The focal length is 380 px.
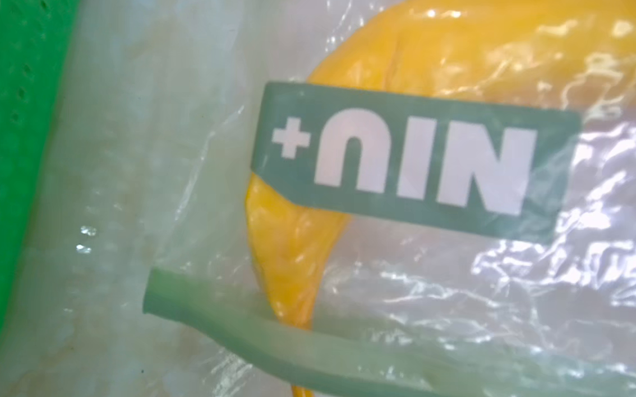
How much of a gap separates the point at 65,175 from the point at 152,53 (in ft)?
0.189

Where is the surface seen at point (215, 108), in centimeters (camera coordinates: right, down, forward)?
(-4.1, -3.3, 15.2)

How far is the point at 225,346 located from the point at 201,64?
105 millimetres

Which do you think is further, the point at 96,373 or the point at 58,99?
the point at 58,99

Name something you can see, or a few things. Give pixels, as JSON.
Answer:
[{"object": "translucent green zip strip", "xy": [358, 360]}]

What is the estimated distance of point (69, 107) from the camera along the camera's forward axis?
0.150 m

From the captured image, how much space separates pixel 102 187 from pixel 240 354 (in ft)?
0.263

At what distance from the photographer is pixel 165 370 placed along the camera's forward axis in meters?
0.130

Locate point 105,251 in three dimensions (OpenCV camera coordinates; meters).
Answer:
(-0.080, 0.019, 0.138)

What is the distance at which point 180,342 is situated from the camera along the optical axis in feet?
0.435

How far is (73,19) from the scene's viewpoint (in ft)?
0.500

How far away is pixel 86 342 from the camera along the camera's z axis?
131 millimetres

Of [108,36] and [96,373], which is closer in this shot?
[96,373]

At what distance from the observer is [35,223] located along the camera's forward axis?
140 mm

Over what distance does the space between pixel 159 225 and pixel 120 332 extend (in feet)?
0.126

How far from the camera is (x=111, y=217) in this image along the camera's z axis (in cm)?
14.1

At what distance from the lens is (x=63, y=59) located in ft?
0.488
